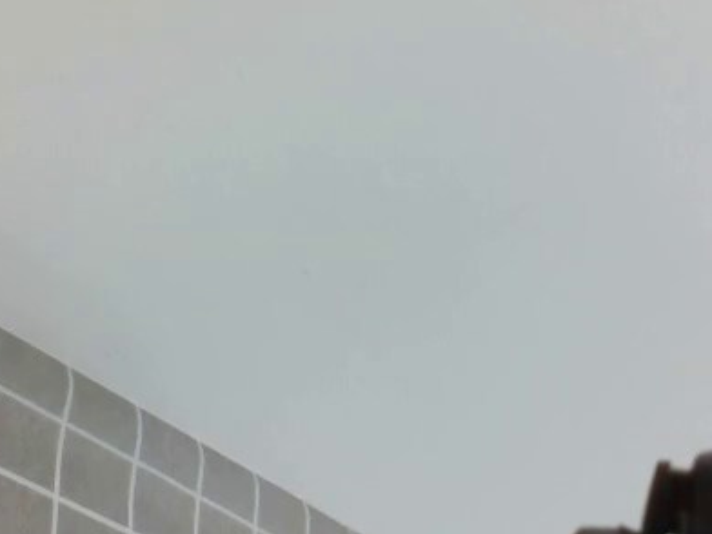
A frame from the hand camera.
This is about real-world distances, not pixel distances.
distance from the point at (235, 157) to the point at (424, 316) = 14.5 cm
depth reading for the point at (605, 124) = 49.0 cm
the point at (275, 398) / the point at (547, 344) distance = 15.1 cm
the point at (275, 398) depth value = 60.7 cm
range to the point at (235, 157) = 48.2 cm
